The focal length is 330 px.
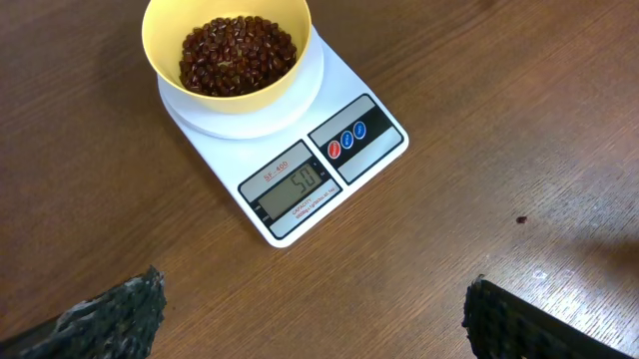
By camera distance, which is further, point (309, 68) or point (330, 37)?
point (330, 37)

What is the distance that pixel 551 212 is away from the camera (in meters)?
0.291

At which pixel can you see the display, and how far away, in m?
(290, 189), 0.267 m

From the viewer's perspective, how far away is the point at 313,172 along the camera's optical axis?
0.272 meters

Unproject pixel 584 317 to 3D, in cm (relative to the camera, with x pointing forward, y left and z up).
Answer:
(26.8, -22.1, -11.5)

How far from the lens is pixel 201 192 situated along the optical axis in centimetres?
28.1

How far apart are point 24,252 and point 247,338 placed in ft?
0.638

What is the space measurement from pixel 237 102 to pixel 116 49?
0.189 m

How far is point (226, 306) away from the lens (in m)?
0.256

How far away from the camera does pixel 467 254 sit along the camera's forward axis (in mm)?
277

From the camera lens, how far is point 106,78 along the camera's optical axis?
1.013 feet

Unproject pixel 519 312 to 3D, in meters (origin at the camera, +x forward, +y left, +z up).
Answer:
(0.075, -0.047, -0.031)

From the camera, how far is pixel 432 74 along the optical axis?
12.82 inches

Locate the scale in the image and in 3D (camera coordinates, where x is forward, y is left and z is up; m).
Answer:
(225,126), at (0.262, 0.077, 0.044)

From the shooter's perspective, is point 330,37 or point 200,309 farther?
point 330,37

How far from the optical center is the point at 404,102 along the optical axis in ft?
1.034

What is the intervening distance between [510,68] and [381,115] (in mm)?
160

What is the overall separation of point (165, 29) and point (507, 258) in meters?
0.336

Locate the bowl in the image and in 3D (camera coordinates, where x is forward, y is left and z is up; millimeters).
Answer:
[240, 100], at (218, 54, 54)

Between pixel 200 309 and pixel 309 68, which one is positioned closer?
pixel 200 309
